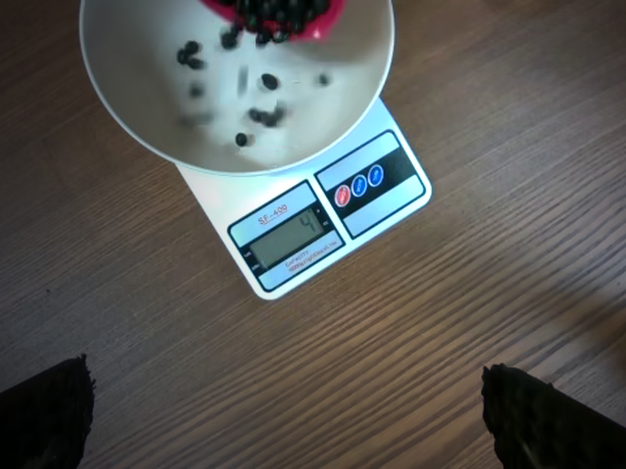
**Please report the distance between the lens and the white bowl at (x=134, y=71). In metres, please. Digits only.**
0.261

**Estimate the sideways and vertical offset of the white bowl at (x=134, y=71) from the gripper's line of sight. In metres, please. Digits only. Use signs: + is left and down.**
0.101, -0.049

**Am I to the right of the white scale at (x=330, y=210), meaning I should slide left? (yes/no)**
no

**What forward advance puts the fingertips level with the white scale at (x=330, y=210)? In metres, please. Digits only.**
0.213

